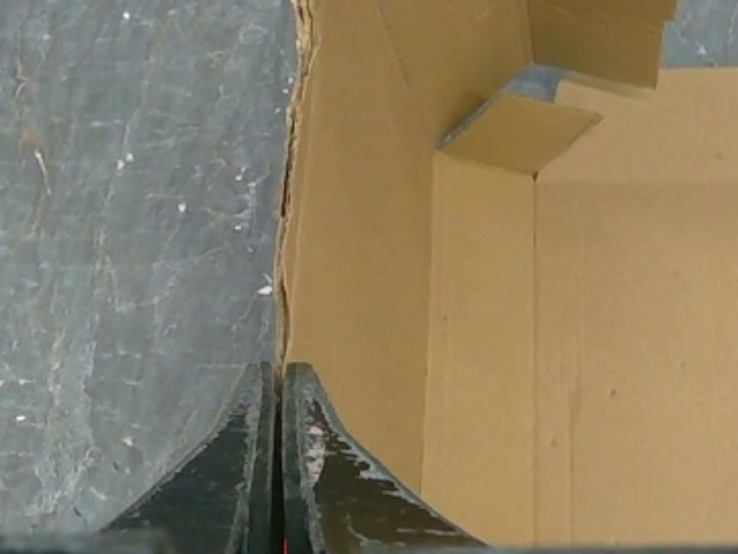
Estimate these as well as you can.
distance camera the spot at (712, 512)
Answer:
The depth is 372 mm.
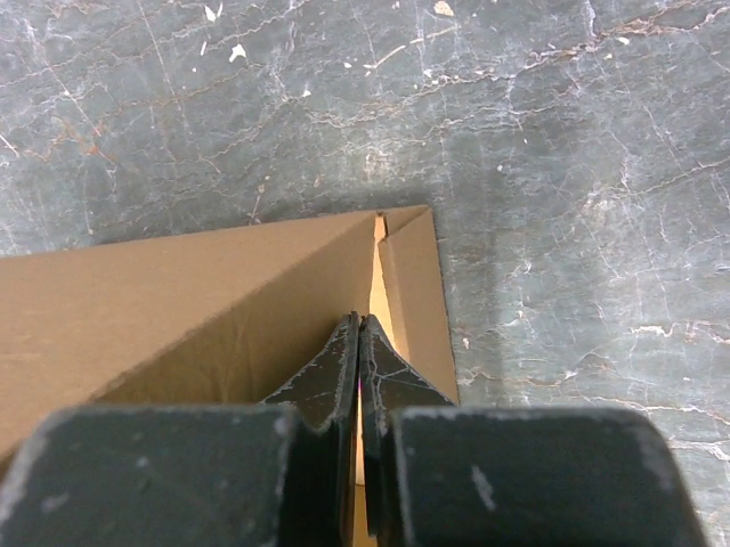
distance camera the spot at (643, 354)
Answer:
The depth is 208 mm.
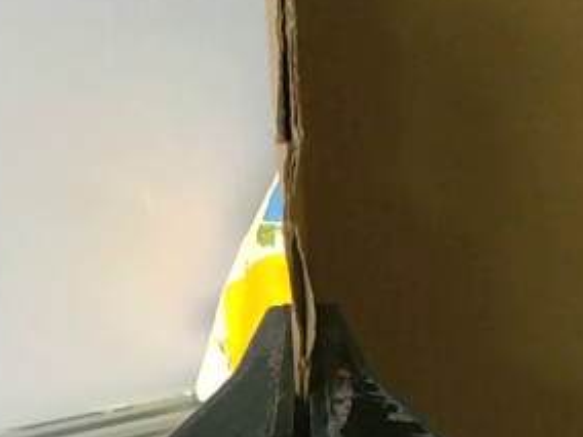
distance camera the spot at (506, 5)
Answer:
The depth is 178 mm.
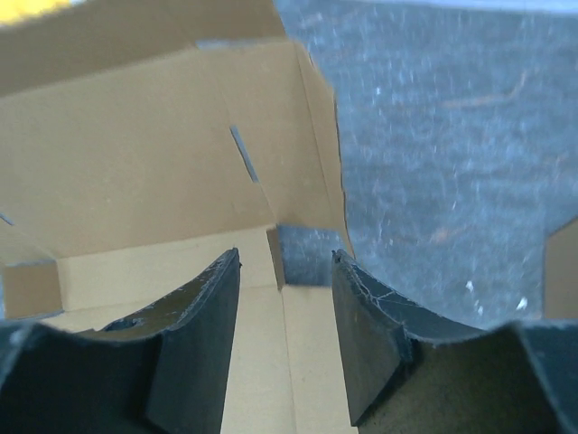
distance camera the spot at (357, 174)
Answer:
The depth is 408 mm.
